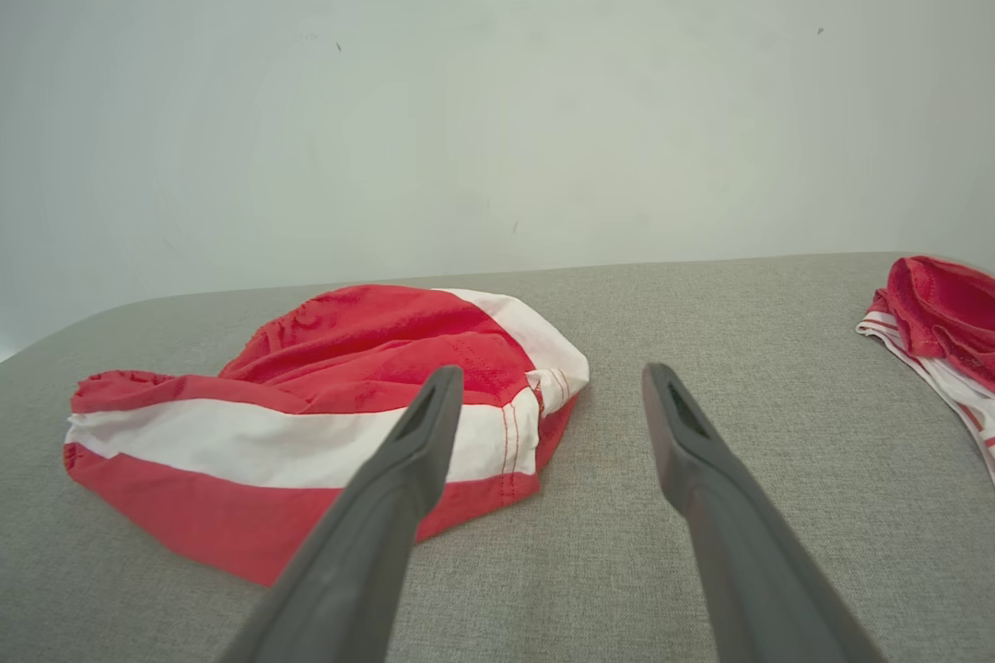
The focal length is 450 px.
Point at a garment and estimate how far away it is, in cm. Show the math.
Pixel: (328, 404)
Edges: (116, 508), (573, 346)
Span in pixels = sqrt((573 - 116)**2 + (508 - 346)**2) = 485 px
Actual span ~ 25.2 cm
Depth = focal length * actual span / span in pixels = 450 * 25.2 / 485 = 23.4 cm
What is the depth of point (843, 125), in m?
0.550
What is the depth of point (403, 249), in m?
0.685
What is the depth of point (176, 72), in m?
0.585
